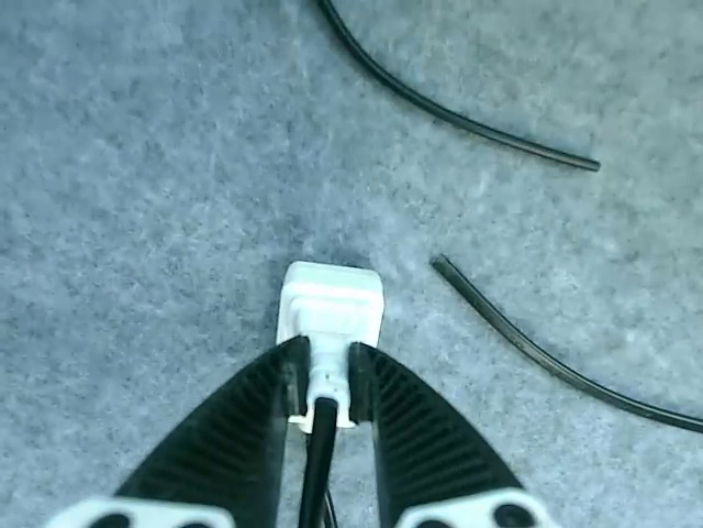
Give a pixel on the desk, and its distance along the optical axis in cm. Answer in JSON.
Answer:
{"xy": [133, 165], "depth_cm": 14.8}

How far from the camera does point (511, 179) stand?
150mm

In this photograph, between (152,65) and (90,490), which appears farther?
(90,490)

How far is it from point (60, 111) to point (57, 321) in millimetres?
67

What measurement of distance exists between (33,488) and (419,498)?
0.563ft

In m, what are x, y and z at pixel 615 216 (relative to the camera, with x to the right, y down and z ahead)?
(0.078, -0.015, 0.153)

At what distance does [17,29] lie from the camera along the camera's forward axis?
13.7 centimetres

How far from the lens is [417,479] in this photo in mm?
86

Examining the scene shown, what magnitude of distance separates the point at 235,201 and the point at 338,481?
107 millimetres

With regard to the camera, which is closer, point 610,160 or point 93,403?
point 610,160

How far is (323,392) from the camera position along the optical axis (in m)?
0.11

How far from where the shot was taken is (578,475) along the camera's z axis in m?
0.18

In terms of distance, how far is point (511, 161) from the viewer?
0.486ft

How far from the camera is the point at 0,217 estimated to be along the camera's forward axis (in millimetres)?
152

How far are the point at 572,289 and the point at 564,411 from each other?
0.04 metres

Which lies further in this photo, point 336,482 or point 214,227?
point 336,482

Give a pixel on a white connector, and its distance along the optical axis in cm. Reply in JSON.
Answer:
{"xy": [332, 300], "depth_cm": 13.4}

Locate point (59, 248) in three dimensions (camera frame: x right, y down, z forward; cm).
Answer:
(-9.5, -0.5, 15.6)

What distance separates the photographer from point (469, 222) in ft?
0.50
